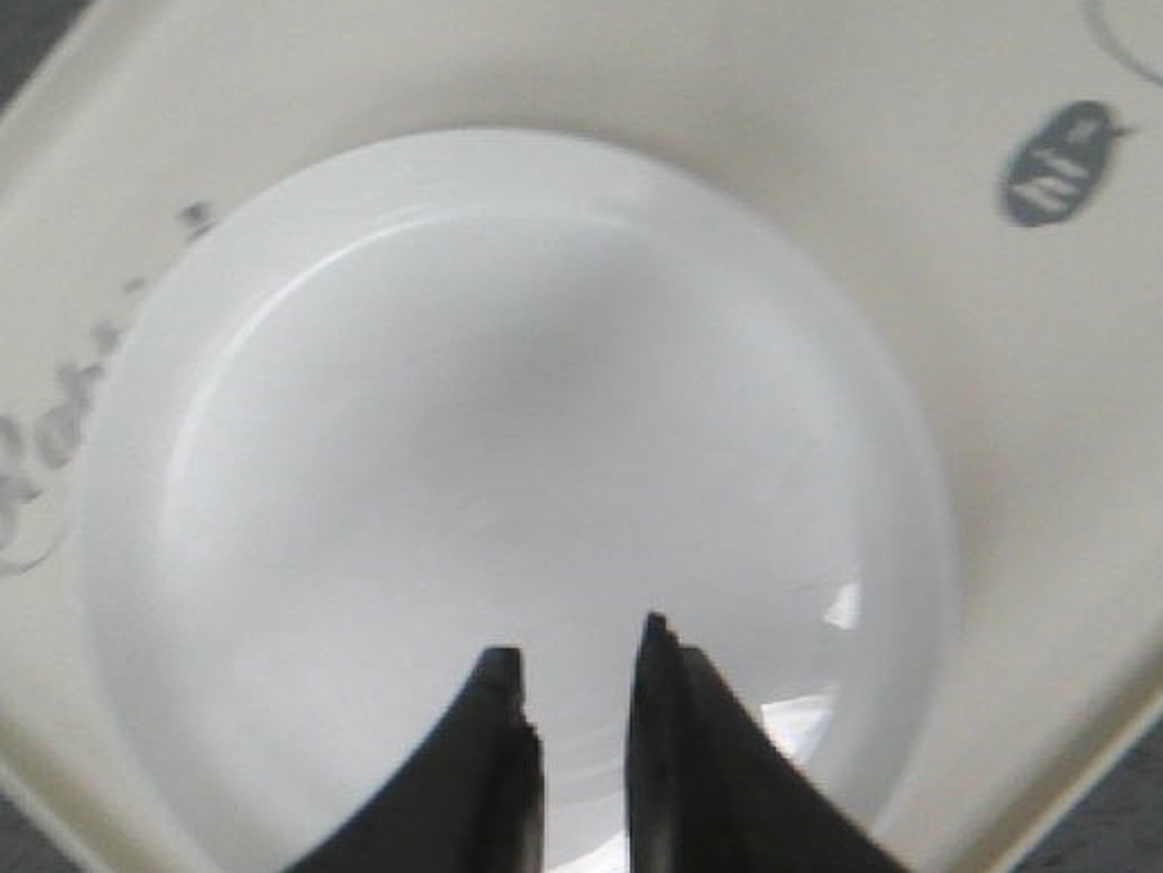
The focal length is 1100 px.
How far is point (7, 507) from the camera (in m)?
0.26
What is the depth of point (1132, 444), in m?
0.23
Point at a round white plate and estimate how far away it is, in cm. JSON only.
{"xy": [487, 388], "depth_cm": 24.6}
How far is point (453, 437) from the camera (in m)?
0.25
